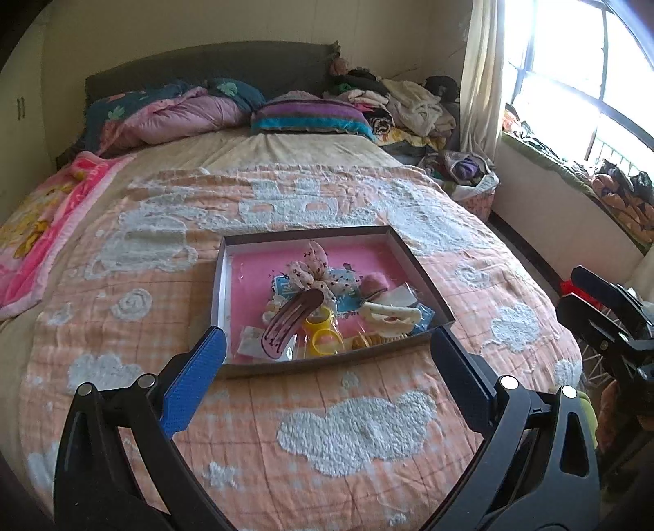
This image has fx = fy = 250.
> How far is the dotted bow near x=315, y=266 from me, looking through this camera (centimetres)?
Roughly 36.0 cm.
> Tell me how far into the scene the peach bedspread near x=348, y=429 sits, measured from the camera. Use centimetres.
Roughly 22.6 cm.
> What distance is the pink-lined tray near x=245, y=278 from the camera at (centimetres)?
Roughly 37.1 cm.
